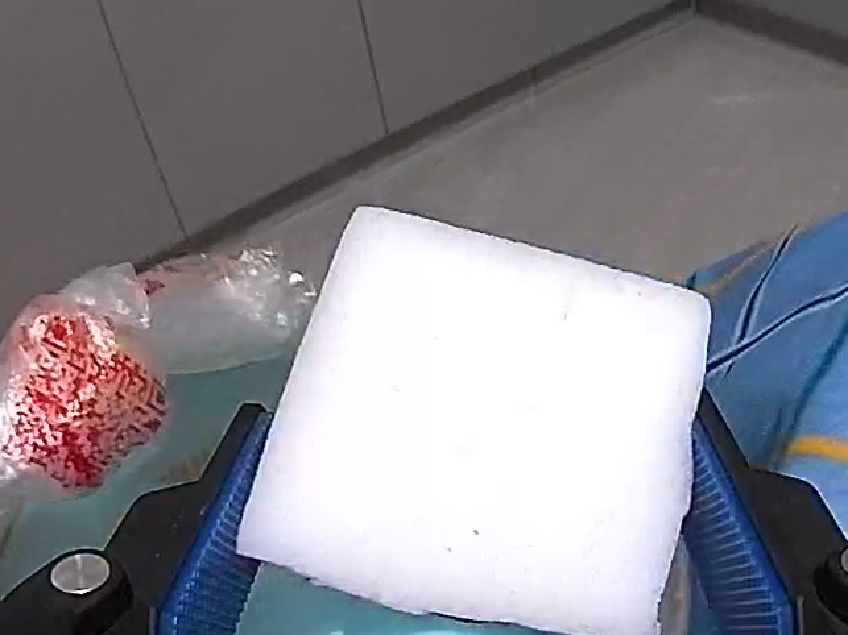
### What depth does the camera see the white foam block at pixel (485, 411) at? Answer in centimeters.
10.7 centimeters

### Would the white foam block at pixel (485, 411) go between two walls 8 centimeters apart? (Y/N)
Y

